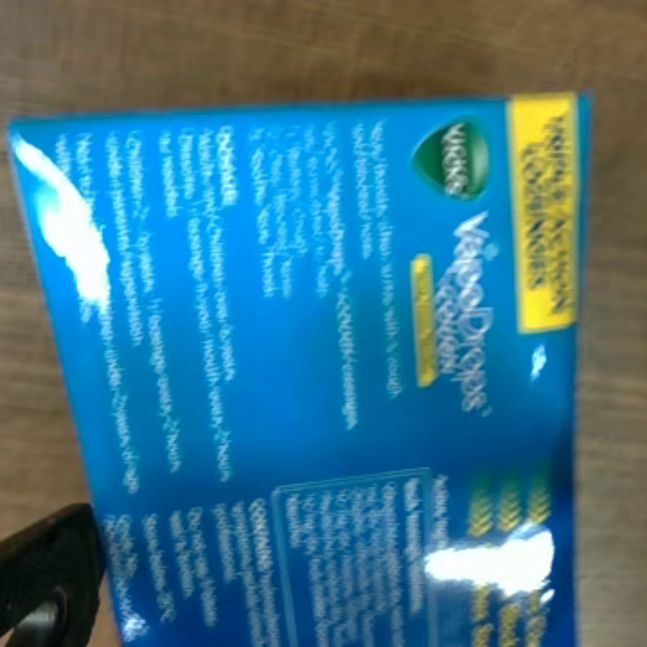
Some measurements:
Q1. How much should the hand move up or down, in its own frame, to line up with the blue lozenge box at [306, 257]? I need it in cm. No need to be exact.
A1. 4 cm up

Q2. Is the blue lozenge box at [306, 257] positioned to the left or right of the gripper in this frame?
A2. left

